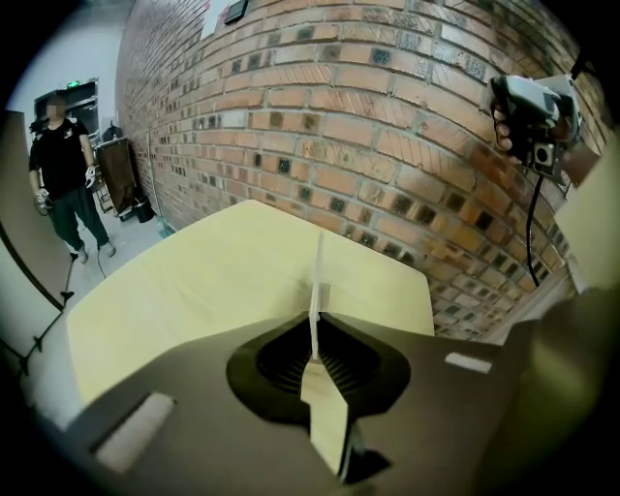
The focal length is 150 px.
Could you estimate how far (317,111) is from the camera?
0.876 feet

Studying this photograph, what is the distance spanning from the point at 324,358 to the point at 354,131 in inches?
15.00

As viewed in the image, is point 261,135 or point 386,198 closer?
point 386,198

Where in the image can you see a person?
[63, 174]

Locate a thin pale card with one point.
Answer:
(315, 302)

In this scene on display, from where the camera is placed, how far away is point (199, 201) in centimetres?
65.4

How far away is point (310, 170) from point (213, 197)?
50.4 cm

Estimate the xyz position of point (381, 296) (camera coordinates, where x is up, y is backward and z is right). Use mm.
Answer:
(-112, -272, 141)

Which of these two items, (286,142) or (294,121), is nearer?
(294,121)

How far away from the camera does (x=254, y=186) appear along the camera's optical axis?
1.496 ft

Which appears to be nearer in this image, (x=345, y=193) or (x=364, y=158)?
(x=364, y=158)

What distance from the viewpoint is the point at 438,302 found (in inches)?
15.27

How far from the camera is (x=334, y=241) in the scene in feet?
1.261

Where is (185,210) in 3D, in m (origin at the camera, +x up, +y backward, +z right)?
(0.217, -0.793, -0.859)

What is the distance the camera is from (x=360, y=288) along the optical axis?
0.926 feet

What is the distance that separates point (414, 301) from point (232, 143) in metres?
0.689

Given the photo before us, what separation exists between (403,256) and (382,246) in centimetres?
6.8

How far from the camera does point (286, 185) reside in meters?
0.407

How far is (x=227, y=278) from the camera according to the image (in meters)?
0.236
